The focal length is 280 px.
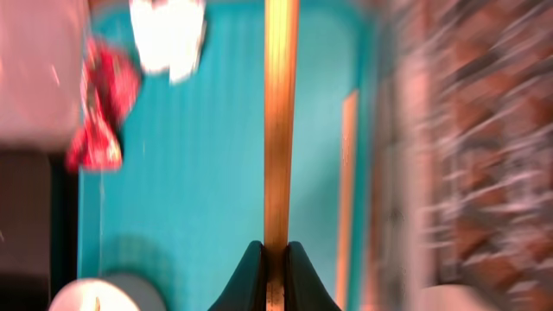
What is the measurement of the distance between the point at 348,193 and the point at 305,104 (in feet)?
0.304

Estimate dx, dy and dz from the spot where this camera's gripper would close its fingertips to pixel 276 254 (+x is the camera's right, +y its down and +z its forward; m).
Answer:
(0.001, -0.005, -0.011)

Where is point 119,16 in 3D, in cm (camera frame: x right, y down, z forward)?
(-16.6, -14.8, 29.9)

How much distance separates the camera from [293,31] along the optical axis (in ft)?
0.217

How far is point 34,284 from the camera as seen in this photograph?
318 mm

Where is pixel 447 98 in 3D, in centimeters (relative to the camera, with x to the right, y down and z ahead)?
(14.5, -4.7, 23.3)

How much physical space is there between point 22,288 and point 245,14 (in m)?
0.398

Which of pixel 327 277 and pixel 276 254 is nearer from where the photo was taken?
pixel 276 254

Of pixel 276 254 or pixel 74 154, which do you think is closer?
pixel 276 254

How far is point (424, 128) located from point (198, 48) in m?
0.223

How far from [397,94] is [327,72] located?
0.065 meters

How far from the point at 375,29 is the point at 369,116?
75 millimetres

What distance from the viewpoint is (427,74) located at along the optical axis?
0.777ft

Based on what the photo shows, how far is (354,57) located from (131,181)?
0.873 feet

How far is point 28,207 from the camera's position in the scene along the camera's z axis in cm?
31.3

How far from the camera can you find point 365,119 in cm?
25.3

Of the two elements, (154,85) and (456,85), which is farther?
(154,85)

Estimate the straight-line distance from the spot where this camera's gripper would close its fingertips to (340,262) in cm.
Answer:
19.0

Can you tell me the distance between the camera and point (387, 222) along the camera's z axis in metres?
0.249

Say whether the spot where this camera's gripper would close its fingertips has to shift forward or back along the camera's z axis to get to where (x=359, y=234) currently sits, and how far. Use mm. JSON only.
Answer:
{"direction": "forward", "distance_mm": 162}

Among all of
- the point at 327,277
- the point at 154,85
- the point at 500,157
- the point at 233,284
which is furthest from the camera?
the point at 154,85

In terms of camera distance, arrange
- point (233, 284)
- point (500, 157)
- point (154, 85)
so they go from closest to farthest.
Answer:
point (233, 284) < point (500, 157) < point (154, 85)

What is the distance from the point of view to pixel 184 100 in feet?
0.965

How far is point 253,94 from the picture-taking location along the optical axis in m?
0.279

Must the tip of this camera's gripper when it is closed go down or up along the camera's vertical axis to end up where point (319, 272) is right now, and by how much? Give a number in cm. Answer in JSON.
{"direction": "down", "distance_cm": 7.8}

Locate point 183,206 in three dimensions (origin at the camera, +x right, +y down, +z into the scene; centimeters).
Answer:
(-9.6, 5.5, 29.6)

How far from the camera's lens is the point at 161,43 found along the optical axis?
26.8 cm
